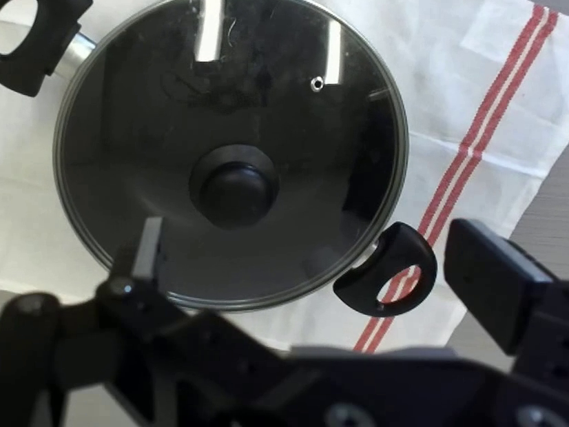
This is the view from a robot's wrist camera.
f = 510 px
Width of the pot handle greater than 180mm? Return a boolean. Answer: False
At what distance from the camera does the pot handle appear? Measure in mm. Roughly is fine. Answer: 402
